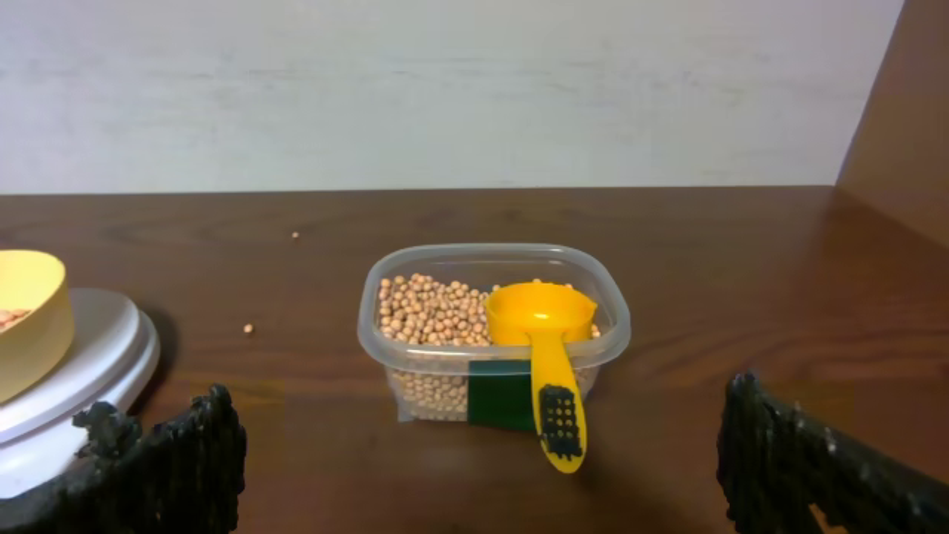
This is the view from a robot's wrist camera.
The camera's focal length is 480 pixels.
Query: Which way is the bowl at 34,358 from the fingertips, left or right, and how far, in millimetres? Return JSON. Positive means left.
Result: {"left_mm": 242}
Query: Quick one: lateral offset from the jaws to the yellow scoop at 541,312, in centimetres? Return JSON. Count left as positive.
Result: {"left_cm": -4.6}
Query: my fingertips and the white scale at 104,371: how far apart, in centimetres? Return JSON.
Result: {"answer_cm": 29.9}
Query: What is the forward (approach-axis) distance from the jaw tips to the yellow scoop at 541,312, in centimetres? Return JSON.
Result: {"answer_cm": 20.3}
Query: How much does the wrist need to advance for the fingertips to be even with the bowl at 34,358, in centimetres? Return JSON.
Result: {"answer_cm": 14.5}
